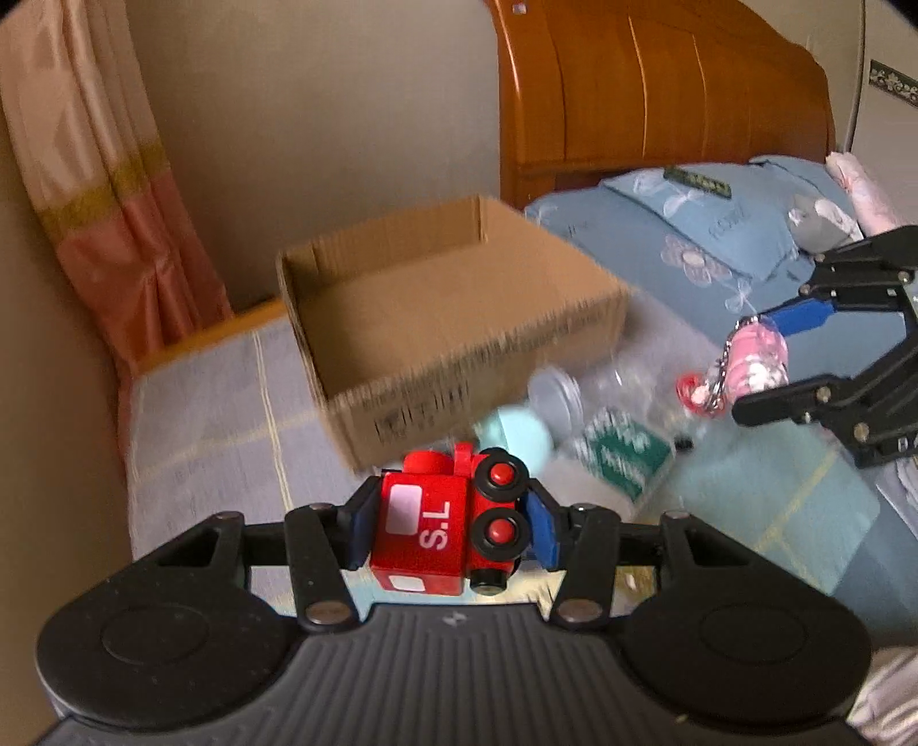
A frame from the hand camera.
<question>What's the minimum gripper opening that fits around the red toy train at x=451, y=524?</question>
<answer>Around 5 cm</answer>
<question>Need depth of the red toy train at x=451, y=524 from the camera.</question>
<answer>Around 13 cm</answer>
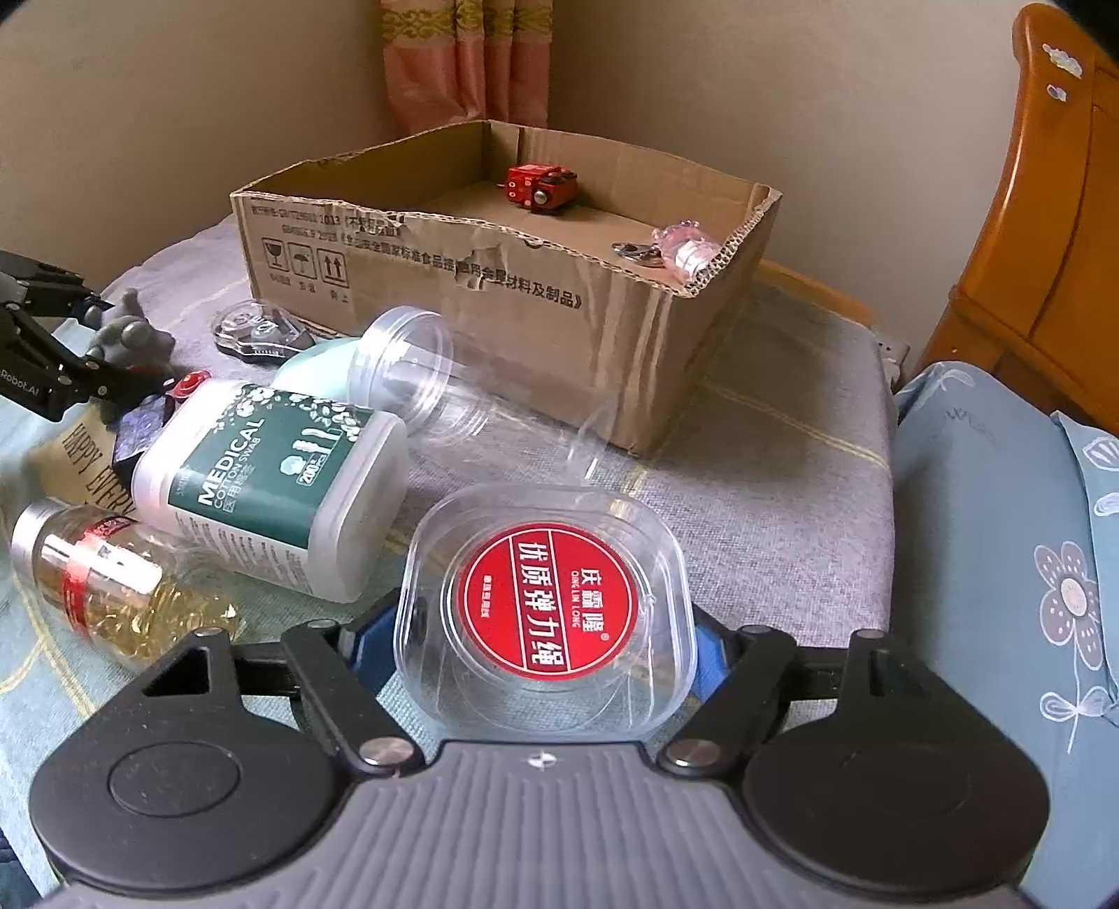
<question>What's the minimum gripper opening that fits around the round red label at x=545, y=598?</question>
<answer>Around 4 cm</answer>
<question>Need depth of the cardboard box at x=347, y=238 from the camera.</question>
<answer>Around 20 cm</answer>
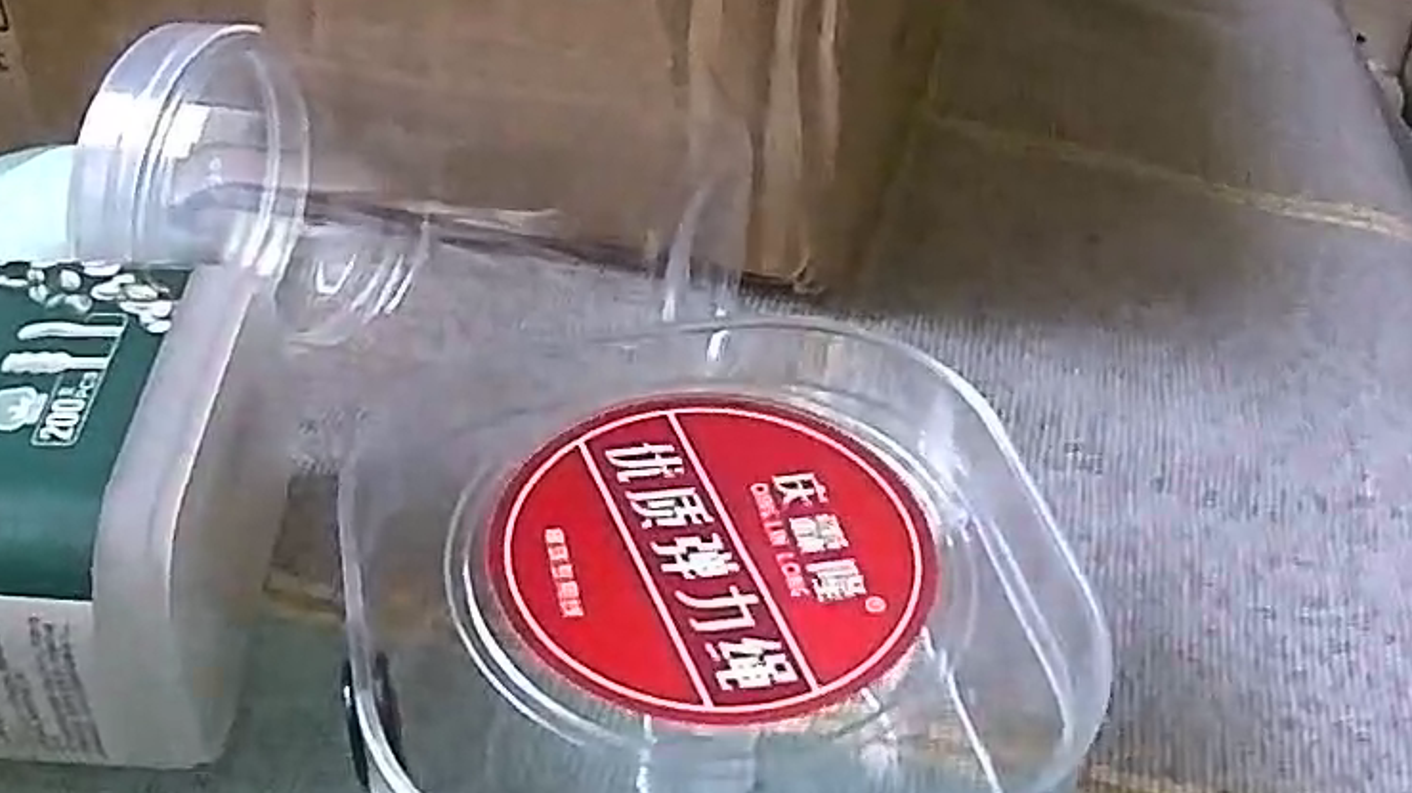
<question>Need depth of the round red label at x=698, y=558 from the camera.</question>
<answer>Around 14 cm</answer>
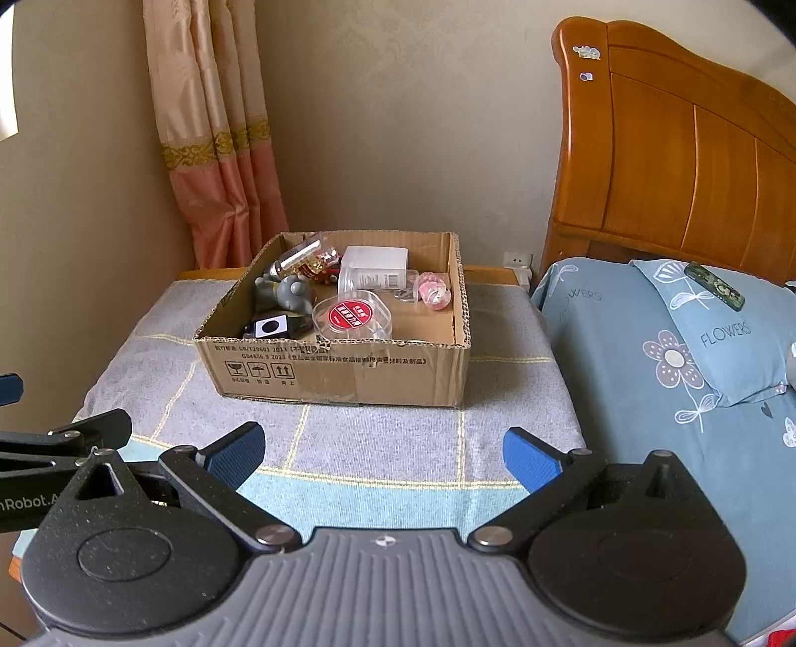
<question>Need depth of the red label at x=352, y=313 from the camera.</question>
<answer>Around 37 cm</answer>
